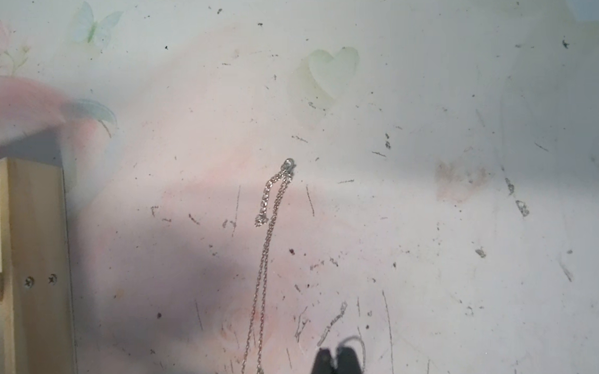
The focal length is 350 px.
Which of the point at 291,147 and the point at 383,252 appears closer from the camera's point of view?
the point at 383,252

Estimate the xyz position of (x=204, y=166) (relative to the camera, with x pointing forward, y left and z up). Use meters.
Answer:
(0.247, 0.063, 0.014)

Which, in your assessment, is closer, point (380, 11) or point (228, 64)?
point (380, 11)

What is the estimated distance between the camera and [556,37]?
194 millimetres

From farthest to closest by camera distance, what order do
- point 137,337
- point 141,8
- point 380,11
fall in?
point 141,8 > point 137,337 > point 380,11

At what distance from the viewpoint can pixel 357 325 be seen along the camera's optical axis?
209mm

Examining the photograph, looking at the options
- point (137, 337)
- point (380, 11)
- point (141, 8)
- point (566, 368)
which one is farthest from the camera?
point (141, 8)

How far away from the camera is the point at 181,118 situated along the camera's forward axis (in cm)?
25.6

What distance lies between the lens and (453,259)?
0.20 meters

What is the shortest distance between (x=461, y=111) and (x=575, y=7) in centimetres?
8.9

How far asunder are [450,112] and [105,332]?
0.855 ft

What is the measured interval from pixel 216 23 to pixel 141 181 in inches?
4.68

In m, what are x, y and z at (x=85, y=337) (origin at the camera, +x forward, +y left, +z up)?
(0.257, 0.142, -0.093)

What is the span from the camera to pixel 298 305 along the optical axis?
8.64 inches

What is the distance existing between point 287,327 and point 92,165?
17.9 centimetres

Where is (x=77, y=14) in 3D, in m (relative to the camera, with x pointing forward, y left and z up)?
(0.294, 0.179, 0.131)

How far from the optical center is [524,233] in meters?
0.19

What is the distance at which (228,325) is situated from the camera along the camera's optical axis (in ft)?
0.76

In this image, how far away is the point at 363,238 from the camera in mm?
213

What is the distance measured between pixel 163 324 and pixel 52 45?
0.23 metres

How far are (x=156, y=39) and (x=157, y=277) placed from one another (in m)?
0.16

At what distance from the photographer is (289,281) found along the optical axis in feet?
0.73

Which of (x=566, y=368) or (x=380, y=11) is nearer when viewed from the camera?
(x=566, y=368)
